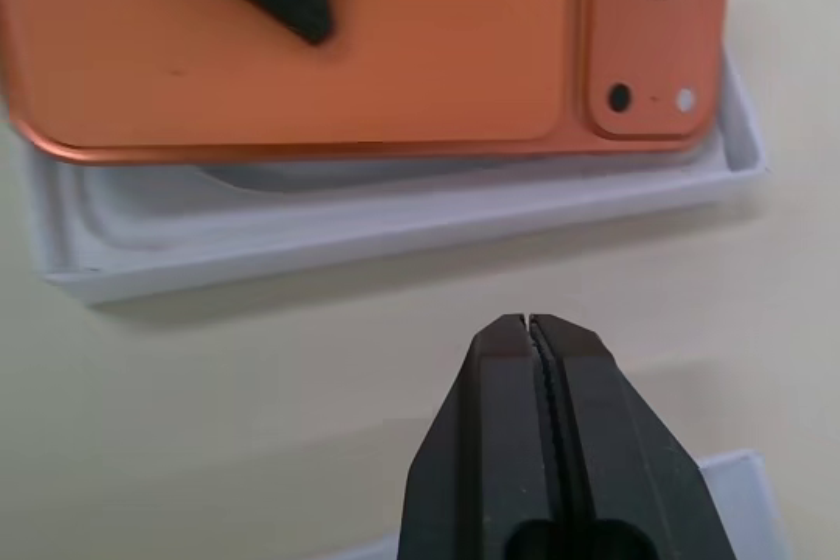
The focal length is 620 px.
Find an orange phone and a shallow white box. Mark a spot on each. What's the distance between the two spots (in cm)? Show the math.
Orange phone: pixel (591, 61), depth ≈ 15.6 cm
Shallow white box: pixel (120, 232), depth ≈ 14.8 cm
Offset in the image plane ≈ 12.4 cm
Depth offset = 15.6 − 14.8 = 0.8 cm
Total distance = √(offset in the image plane² + depth offset²) = √(12.4² + 0.8²) = 12.4 cm
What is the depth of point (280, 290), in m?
0.157
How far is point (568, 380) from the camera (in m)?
0.073
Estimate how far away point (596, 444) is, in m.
0.065
